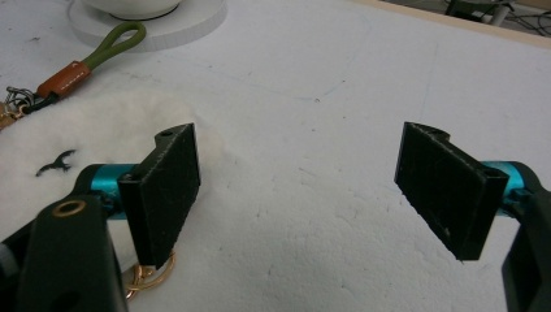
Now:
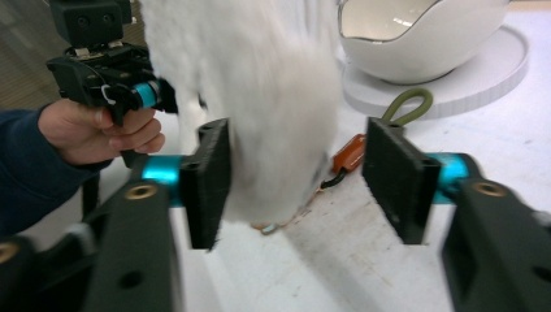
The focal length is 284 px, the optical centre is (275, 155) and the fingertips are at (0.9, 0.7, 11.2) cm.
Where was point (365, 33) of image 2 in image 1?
out of view
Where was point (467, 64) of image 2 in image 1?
[184, 2]
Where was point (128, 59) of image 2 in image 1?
out of view
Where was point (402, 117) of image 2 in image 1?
[113, 47]
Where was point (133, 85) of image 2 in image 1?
out of view
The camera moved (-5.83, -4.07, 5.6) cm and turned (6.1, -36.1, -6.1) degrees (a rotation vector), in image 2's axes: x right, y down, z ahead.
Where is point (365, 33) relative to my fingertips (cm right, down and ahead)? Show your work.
Match in image 1: out of view, so can't triangulate
Estimated depth ~ 29.2 cm
Right of the camera ~ 9.4 cm
Down from the camera ~ -12.7 cm
Offset = (right, down, depth) - fingertips = (9.4, -12.7, 29.2) - (0.9, 0.7, 11.2) = (8.5, -13.4, 18.0) cm
Between the fingers? no
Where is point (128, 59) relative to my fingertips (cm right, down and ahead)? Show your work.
Match in image 1: out of view, so can't triangulate
Estimated depth ~ 23.6 cm
Right of the camera ~ -12.4 cm
Down from the camera ~ -8.1 cm
Offset = (right, down, depth) - fingertips = (-12.4, -8.1, 23.6) - (0.9, 0.7, 11.2) = (-13.3, -8.8, 12.4) cm
Between the fingers? no
